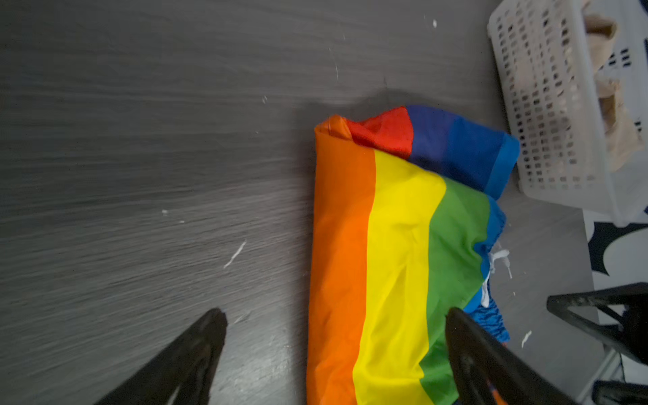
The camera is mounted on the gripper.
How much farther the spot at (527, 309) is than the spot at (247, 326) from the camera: 18.2 cm.
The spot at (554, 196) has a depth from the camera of 32.5 cm.
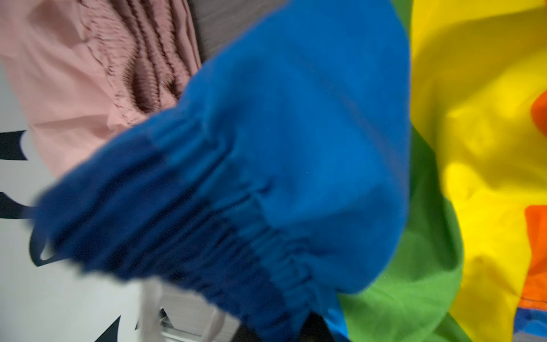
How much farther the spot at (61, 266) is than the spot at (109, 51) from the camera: 17.2 cm.
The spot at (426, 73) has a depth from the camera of 10.0 cm.
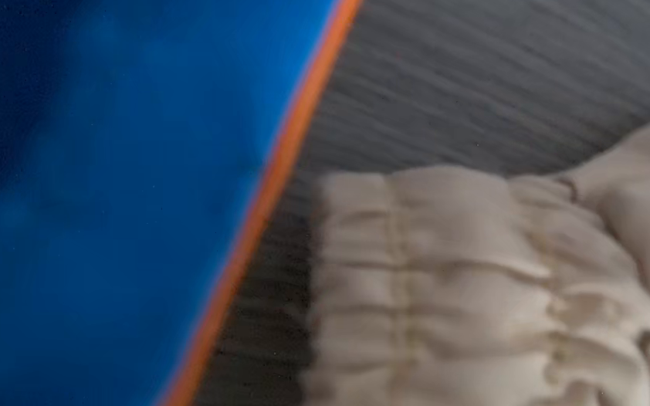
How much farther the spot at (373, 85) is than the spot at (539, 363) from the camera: 2.6 cm.
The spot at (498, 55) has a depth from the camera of 9.8 cm.
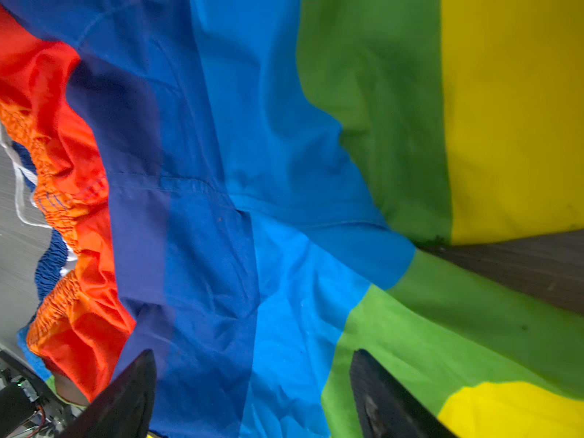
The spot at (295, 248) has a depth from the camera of 13.8 cm.
